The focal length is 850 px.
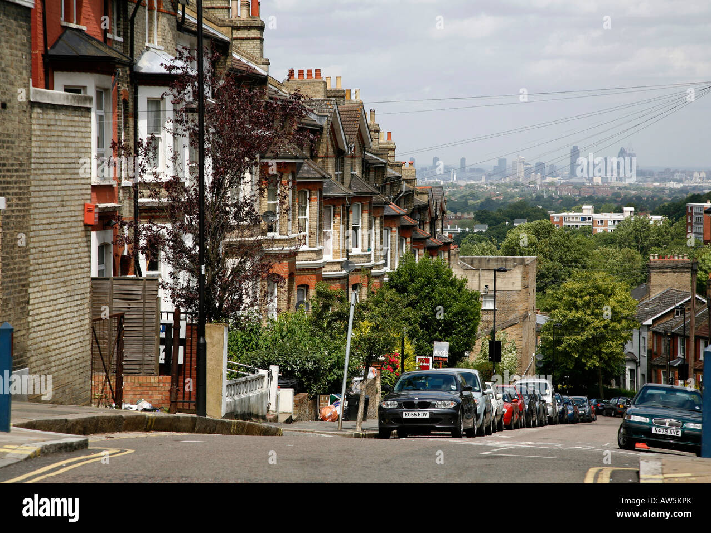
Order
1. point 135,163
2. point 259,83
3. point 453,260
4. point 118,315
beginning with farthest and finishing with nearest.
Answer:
point 453,260, point 259,83, point 135,163, point 118,315

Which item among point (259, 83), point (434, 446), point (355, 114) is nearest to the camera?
point (434, 446)

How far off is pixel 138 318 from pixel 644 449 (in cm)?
1119

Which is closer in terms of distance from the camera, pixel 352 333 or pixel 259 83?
pixel 352 333

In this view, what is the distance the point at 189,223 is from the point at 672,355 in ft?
186

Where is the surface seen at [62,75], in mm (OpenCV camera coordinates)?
(-6701, -4371, 19511)

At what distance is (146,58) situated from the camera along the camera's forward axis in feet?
78.2

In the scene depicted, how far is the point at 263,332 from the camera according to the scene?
85.1 feet

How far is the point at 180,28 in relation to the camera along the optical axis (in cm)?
2704

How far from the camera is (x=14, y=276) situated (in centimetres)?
1438

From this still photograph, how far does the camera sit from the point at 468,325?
1800 inches

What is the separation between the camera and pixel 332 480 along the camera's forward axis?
8.88 metres

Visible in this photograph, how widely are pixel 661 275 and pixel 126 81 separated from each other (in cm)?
6457

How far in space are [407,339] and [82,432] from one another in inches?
1069

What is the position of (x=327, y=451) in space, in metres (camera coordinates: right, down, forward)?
(-0.39, 2.55, 11.73)

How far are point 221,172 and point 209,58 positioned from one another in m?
3.48

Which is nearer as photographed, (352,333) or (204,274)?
(204,274)

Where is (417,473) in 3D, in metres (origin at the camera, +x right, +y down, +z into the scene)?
(0.71, 2.37, 9.79)

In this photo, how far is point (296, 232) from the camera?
3372cm

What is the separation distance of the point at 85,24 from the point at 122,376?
8.95 meters

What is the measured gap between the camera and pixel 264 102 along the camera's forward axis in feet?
71.0

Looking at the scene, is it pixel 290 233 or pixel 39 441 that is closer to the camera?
pixel 39 441

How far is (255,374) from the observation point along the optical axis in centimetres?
2146
